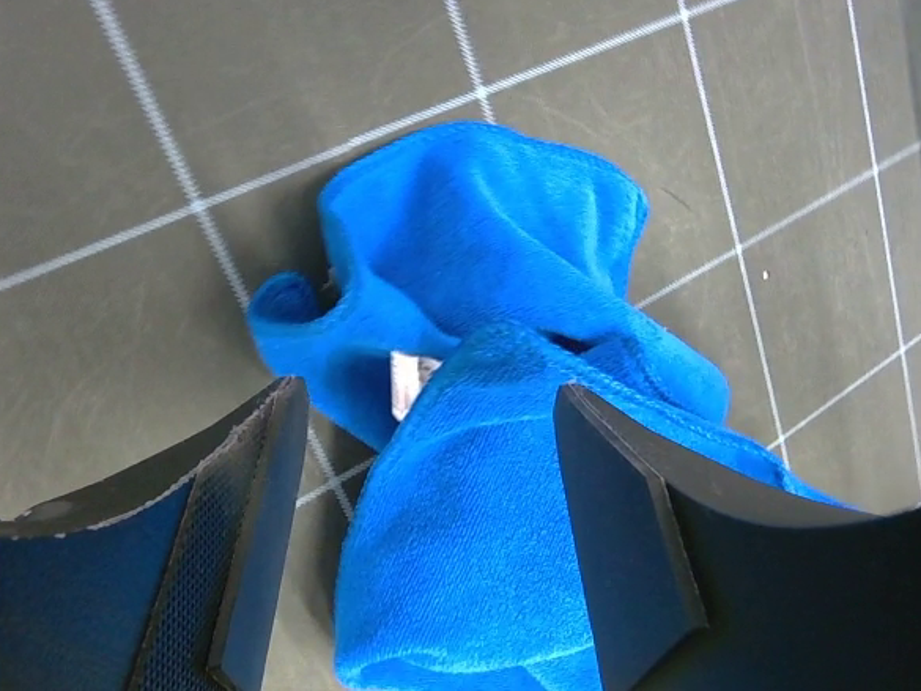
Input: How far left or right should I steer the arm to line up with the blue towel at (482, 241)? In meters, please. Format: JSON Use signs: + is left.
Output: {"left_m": -0.017}
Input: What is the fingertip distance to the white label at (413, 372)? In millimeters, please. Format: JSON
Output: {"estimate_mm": 40}
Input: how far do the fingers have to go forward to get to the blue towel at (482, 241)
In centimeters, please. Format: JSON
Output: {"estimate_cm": 7.0}
